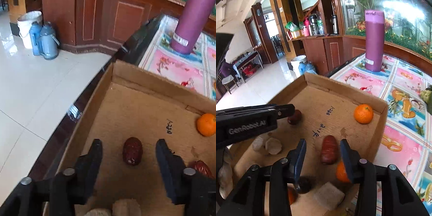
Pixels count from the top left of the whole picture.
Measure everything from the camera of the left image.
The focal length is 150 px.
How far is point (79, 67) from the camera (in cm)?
130.9
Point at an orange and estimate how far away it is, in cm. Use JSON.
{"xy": [207, 125], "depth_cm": 19.3}
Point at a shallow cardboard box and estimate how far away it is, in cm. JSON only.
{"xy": [150, 83], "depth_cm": 21.3}
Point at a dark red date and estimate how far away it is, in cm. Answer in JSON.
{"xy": [132, 150], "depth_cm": 15.0}
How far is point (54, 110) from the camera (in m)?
1.013
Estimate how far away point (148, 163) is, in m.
0.164
